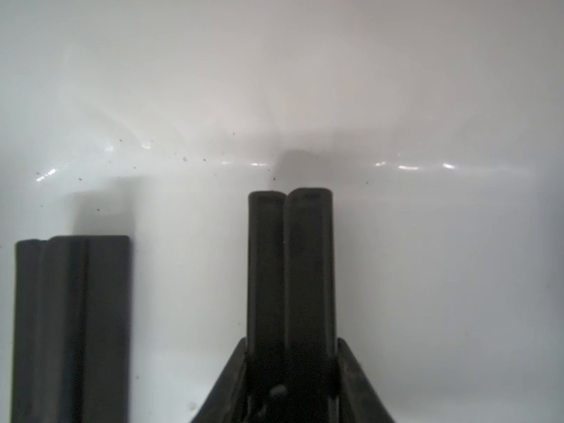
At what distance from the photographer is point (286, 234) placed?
0.257 ft

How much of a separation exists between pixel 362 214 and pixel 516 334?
0.069 metres

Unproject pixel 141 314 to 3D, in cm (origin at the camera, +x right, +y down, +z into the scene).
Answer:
(-6.4, 4.4, 11.0)

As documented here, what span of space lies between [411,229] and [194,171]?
95mm

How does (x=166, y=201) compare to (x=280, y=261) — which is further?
(x=166, y=201)

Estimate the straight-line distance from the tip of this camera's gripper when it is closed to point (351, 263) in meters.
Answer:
0.040

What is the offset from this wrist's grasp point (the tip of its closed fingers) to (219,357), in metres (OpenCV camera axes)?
(-0.030, 0.008, 0.008)

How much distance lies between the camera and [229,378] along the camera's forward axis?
0.071m

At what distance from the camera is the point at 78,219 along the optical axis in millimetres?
115

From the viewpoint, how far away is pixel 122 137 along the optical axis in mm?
112

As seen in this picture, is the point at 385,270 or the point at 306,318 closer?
the point at 306,318

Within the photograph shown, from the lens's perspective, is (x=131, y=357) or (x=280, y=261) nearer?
(x=280, y=261)

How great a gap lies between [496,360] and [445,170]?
69 mm

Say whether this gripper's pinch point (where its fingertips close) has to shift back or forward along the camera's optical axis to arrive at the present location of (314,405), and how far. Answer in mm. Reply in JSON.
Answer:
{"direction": "back", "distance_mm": 25}

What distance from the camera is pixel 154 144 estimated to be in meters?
0.111

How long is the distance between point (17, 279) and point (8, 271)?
2.7 cm

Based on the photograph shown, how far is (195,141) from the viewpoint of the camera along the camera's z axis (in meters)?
0.108

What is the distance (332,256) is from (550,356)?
3.50 inches

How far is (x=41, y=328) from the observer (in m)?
0.091

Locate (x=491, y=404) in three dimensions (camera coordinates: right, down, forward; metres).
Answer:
(0.078, 0.067, 0.085)

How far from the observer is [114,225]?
0.113m

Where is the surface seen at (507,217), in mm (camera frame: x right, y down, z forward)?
(87, 2, 88)

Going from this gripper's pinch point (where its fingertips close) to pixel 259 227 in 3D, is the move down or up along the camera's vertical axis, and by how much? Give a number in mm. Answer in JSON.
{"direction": "up", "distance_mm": 46}

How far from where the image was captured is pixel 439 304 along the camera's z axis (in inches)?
3.56
